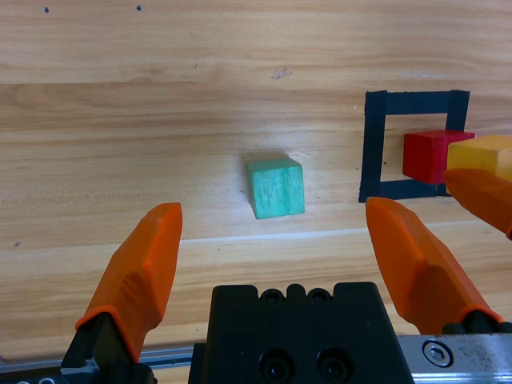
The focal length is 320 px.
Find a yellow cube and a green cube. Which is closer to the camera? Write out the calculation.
Yellow cube: pixel (488, 154), depth ≈ 20.7 cm
Green cube: pixel (276, 180), depth ≈ 24.8 cm
Comparison: 20.7 < 24.8
Closer to the camera: yellow cube
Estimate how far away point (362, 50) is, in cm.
27.0
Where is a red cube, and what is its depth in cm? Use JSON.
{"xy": [426, 148], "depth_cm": 26.6}
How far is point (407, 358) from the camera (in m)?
0.07
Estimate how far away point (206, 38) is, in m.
0.25
